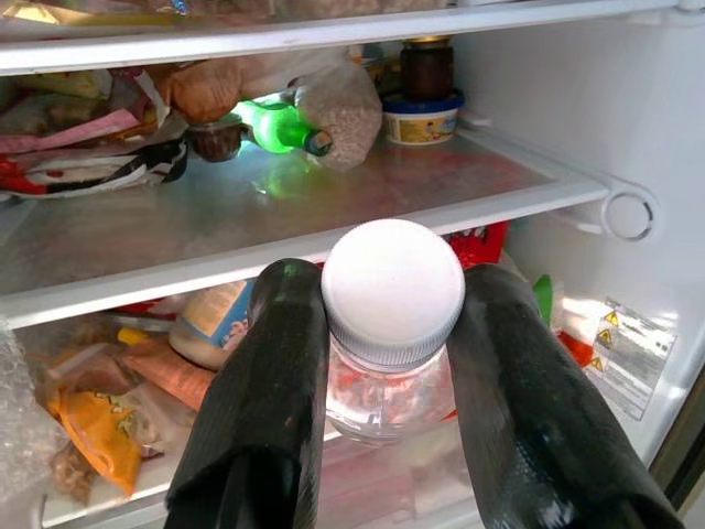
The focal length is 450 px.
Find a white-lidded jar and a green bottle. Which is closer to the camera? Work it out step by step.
White-lidded jar: at (392, 283), depth ≈ 9.0 cm
Green bottle: at (278, 126), depth ≈ 55.7 cm
Comparison: 9.0 < 55.7
Closer to the camera: white-lidded jar
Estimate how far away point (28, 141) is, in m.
0.45
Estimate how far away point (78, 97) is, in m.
0.50
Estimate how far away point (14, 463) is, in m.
0.26
